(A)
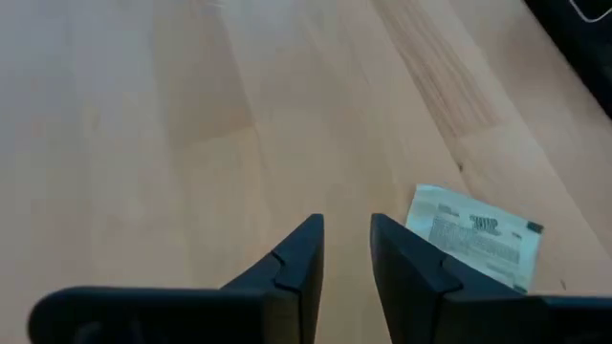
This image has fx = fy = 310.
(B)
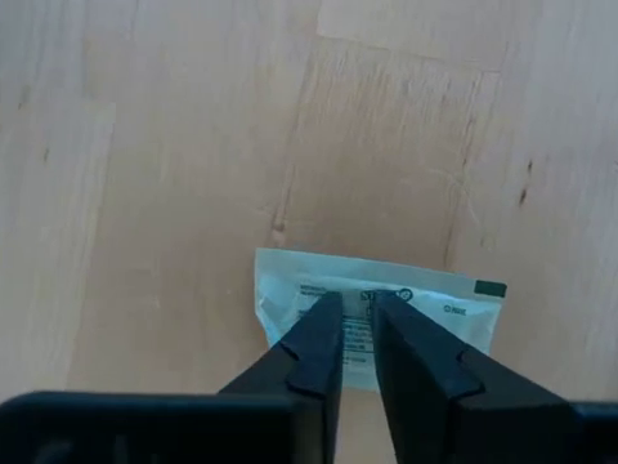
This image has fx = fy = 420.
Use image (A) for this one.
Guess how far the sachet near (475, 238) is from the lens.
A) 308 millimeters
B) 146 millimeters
B) 146 millimeters
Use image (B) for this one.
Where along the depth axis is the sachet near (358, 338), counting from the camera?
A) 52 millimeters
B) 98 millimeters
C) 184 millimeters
B) 98 millimeters
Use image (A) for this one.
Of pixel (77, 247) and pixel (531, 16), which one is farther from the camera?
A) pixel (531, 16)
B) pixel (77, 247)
A) pixel (531, 16)
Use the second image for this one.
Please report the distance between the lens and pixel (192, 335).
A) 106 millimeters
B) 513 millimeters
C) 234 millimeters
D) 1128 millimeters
A) 106 millimeters
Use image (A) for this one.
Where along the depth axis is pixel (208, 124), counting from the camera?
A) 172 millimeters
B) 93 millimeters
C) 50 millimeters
A) 172 millimeters
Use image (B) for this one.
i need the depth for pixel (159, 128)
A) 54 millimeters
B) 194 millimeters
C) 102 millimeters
C) 102 millimeters
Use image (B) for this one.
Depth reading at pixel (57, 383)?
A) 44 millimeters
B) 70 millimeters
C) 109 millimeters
C) 109 millimeters
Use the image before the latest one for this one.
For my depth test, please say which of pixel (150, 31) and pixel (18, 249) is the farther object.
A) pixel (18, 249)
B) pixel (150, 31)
B) pixel (150, 31)
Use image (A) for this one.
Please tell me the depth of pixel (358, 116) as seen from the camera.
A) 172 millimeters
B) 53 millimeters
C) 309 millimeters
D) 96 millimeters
A) 172 millimeters
